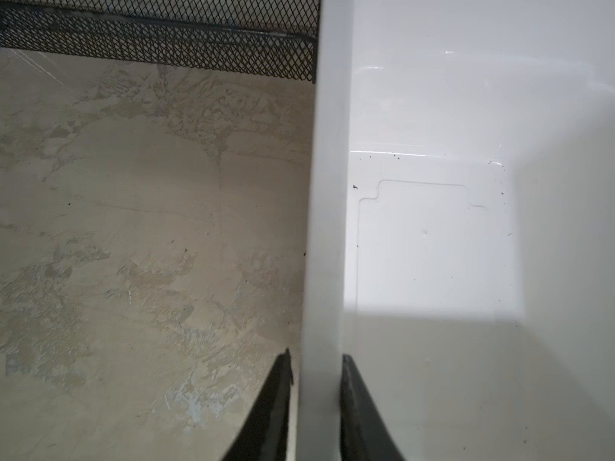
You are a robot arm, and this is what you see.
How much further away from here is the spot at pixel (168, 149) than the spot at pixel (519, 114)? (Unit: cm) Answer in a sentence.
The difference in camera distance, the spot at pixel (168, 149) minus the spot at pixel (519, 114), is 6.7 centimetres.

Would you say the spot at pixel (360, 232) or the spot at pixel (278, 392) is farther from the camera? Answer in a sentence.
Looking at the spot at pixel (360, 232) and the spot at pixel (278, 392), the one further back is the spot at pixel (360, 232).

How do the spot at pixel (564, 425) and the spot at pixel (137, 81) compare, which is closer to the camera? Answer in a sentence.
Of the spot at pixel (564, 425) and the spot at pixel (137, 81), the one in front from the camera's view is the spot at pixel (564, 425).

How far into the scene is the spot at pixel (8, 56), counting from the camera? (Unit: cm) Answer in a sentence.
In camera coordinates, the spot at pixel (8, 56) has a depth of 29.0 centimetres.

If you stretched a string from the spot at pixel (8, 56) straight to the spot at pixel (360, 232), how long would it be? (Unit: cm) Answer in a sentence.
Taking depth into account, the spot at pixel (8, 56) and the spot at pixel (360, 232) are 42.8 centimetres apart.

